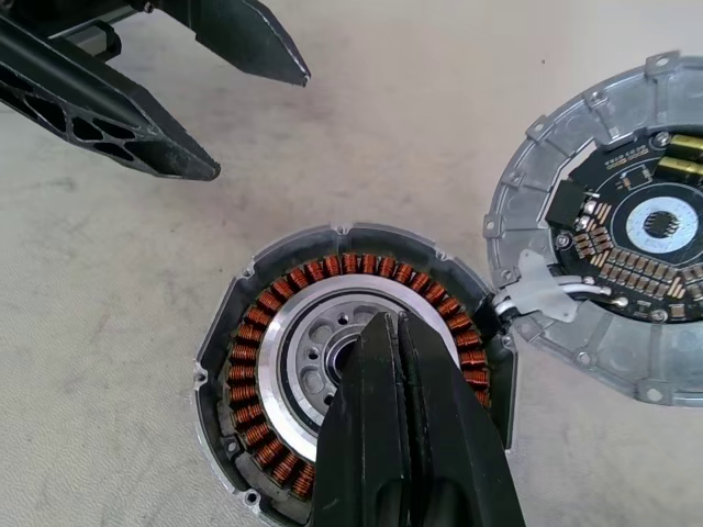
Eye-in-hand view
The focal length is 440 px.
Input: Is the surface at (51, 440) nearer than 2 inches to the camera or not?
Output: No
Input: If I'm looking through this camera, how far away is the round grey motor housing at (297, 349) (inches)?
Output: It's about 4.6 inches away.
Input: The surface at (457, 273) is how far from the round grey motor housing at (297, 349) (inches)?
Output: It comes to 2.0 inches.
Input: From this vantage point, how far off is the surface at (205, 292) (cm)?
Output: I'd estimate 15.9 centimetres.
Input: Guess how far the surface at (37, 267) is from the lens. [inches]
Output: It's 6.2 inches away.
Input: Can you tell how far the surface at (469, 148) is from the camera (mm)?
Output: 204 millimetres.
